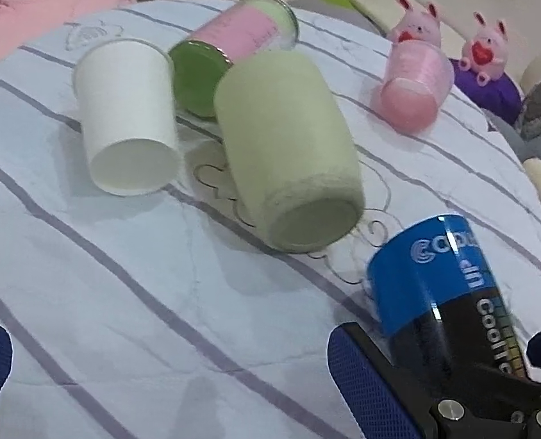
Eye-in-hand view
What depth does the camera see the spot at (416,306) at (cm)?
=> 16.6 centimetres
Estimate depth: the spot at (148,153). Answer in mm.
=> 203 millimetres
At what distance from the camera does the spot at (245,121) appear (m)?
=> 0.209 metres
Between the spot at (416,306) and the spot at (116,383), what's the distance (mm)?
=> 137 millimetres
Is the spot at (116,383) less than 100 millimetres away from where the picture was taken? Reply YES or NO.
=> NO
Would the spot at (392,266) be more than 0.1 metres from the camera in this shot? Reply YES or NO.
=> YES
